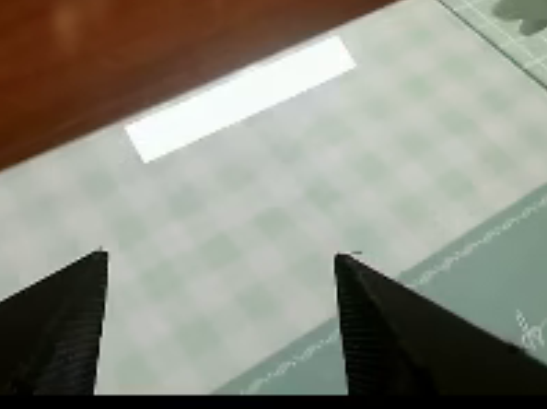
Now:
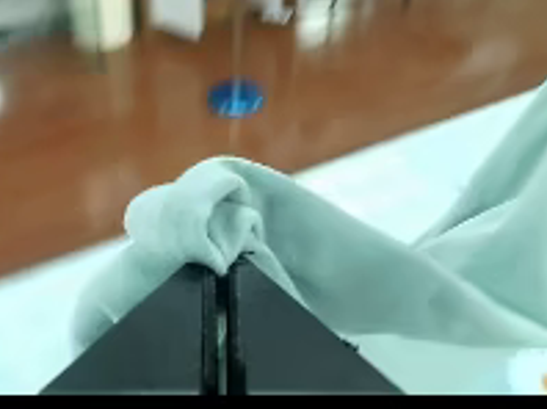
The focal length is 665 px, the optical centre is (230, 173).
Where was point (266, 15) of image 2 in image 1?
out of view
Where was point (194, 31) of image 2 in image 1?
out of view
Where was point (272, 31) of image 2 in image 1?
out of view
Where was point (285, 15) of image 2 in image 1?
out of view
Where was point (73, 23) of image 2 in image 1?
out of view
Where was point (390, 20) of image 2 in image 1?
out of view
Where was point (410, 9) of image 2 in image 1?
out of view
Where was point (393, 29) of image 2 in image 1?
out of view
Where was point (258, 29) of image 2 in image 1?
out of view
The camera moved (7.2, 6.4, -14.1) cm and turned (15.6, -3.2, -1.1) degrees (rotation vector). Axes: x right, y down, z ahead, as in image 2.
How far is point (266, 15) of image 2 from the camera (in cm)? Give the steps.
In image 1: out of view, so can't triangulate
Estimated depth ≈ 273.2 cm
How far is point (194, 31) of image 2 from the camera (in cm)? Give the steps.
In image 1: out of view, so can't triangulate
Estimated depth ≈ 249.7 cm
